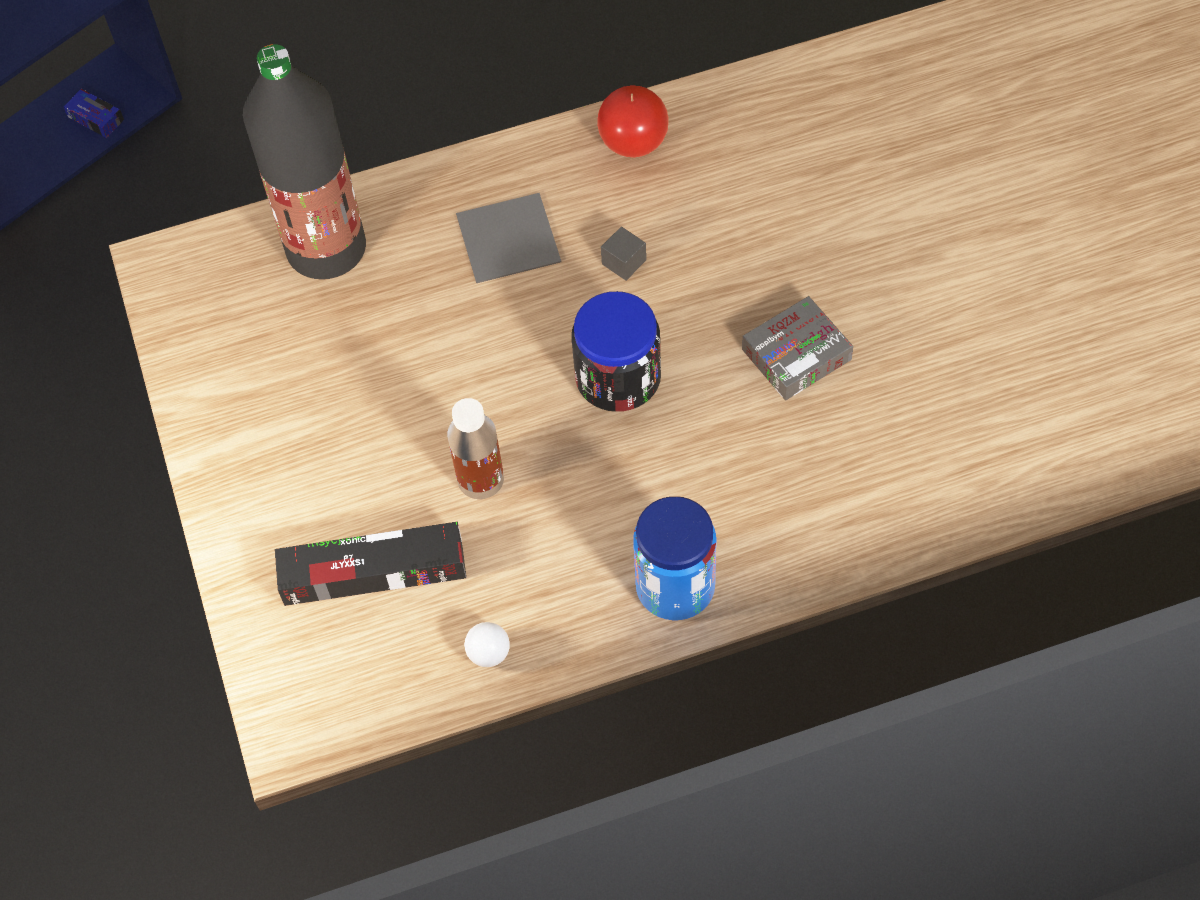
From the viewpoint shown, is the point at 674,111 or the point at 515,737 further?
the point at 515,737

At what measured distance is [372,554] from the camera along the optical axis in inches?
75.02

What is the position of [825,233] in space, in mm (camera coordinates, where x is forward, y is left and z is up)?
(2112, -242, 233)

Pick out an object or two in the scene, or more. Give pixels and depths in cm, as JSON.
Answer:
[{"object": "tile", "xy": [508, 238], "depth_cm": 212.2}]

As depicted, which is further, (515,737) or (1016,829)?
(515,737)

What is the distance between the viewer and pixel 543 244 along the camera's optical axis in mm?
2117

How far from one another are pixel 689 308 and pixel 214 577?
1.852 feet

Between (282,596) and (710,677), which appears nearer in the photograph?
(282,596)

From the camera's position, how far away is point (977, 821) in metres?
1.981

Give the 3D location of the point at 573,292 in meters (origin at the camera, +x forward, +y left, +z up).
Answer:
(2.089, 0.028, 0.167)

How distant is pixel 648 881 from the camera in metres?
1.781

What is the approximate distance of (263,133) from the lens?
1.905 m

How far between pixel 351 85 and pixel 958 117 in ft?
4.235

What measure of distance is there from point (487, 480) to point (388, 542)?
0.116 m

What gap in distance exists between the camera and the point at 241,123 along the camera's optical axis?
123.72 inches

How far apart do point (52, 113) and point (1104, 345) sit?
1.848 metres

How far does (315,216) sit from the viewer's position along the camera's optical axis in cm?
201.1

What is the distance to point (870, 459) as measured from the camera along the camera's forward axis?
1977 millimetres
